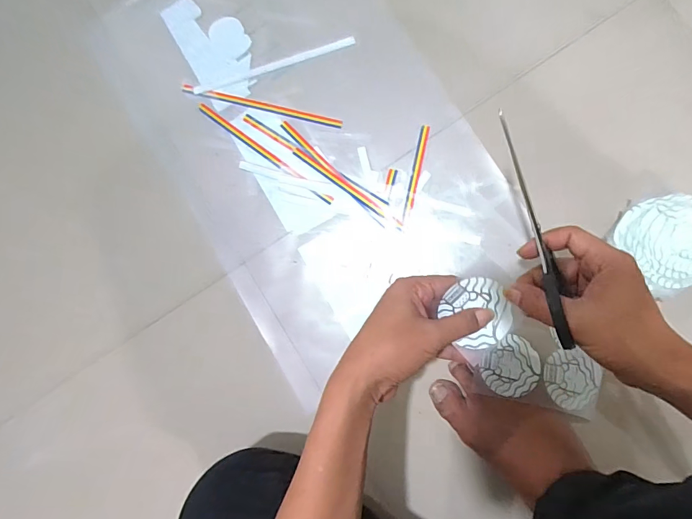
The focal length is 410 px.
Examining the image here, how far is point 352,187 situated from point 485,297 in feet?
0.737

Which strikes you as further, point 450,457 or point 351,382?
point 450,457

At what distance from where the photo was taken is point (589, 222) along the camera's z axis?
45.3cm

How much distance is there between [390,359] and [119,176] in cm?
47.4

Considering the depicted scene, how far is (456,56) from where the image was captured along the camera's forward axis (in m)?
0.486

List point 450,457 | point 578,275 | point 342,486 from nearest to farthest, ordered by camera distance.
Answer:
1. point 342,486
2. point 578,275
3. point 450,457

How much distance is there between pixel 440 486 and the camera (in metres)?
0.485

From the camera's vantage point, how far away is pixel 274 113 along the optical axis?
543mm

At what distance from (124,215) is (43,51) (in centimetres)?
20.9

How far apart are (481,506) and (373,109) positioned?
501 mm

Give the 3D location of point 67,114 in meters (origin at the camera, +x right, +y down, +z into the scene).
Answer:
(-0.335, -0.176, 0.538)

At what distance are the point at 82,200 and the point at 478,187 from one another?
47.7cm

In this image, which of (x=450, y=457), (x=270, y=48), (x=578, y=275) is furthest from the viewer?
(x=270, y=48)

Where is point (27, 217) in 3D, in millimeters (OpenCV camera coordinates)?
(-312, -41, 441)

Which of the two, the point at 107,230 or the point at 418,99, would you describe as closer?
the point at 418,99

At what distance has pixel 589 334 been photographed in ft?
1.004

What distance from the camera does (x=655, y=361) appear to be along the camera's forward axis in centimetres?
27.9

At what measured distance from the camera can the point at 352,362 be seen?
0.336 m

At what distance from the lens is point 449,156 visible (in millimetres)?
493

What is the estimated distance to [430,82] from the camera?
49.6cm

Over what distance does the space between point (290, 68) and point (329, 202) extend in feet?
0.587

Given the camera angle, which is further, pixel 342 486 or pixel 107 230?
pixel 107 230

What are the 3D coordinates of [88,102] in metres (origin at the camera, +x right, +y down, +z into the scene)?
(-0.335, -0.206, 0.579)
